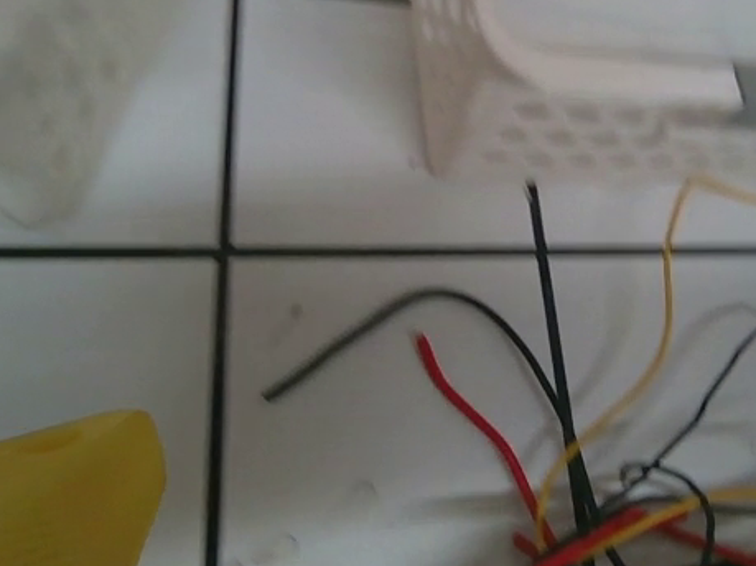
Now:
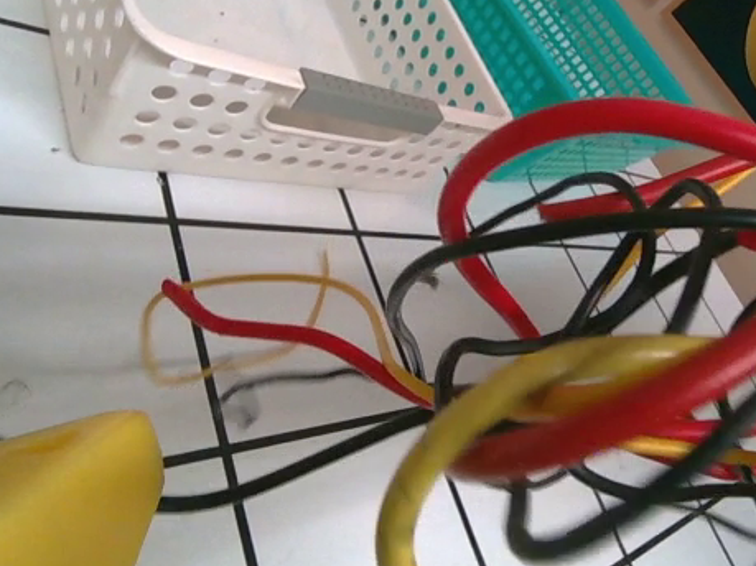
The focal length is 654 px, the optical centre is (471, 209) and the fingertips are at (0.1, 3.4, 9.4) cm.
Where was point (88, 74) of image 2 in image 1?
[442, 76]
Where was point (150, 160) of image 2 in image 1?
[517, 173]
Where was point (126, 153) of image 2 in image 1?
[487, 170]
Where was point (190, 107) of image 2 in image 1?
[566, 122]
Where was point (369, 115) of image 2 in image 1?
out of view
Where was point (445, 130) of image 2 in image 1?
out of view
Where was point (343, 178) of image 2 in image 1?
out of view
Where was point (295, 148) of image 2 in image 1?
[710, 154]
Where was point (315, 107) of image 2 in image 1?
out of view
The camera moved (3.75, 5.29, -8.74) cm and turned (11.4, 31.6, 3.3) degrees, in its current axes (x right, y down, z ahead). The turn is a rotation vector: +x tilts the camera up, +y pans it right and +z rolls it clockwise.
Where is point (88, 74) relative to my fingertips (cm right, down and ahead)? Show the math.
In image 1: (442, 76)
Lens distortion: small
Corrected for the turn = (442, 76) rotated by (-11.4, -31.6, -3.3) degrees = (26, 212)
Shift in y = 212 − 74 = 138 px
Pixels from centre = 212 − 209 = 3 px
Depth = (focal length × move down − pixels from centre × move ahead) / shift = (654 × 5.29 − 3 × (-8.74)) / 138 = (3459.66 − (-26.22)) / 138 = 3485.88 / 138 = 25.3 cm
Right of the camera ≈ -15.0 cm
Down from the camera ≈ -5.3 cm
Offset = (right, down, depth) − fingertips = (-15.0, -5.3, 25.3) − (0.1, 3.4, 9.4) = (-15.1, -8.7, 15.9) cm
Is that point where the fingertips would close? no
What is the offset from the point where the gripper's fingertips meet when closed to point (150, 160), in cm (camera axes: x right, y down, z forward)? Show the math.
In image 1: (517, 173)
Lens distortion: small
Corrected for the turn = (517, 173) rotated by (-11.4, -31.6, -3.3) degrees = (128, 320)
Shift in y = 320 − 160 = 160 px
Pixels from centre = 320 − 209 = 111 px
Depth = (focal length × move down − pixels from centre × move ahead) / shift = (654 × 5.29 − 111 × (-8.74)) / 160 = (3459.66 − (-970.14)) / 160 = 4429.8 / 160 = 27.7 cm
Right of the camera = (x − centre x) × depth / focal length = (150 − 471) × 27.7 / 654 = -13.6 cm
Down from the camera = (y − centre y) × depth / focal length = (160 − 209) × 27.7 / 654 = -2.1 cm
Offset = (right, down, depth) − fingertips = (-13.6, -2.1, 27.7) − (0.1, 3.4, 9.4) = (-13.7, -5.5, 18.3) cm
Is that point where the fingertips would close? no
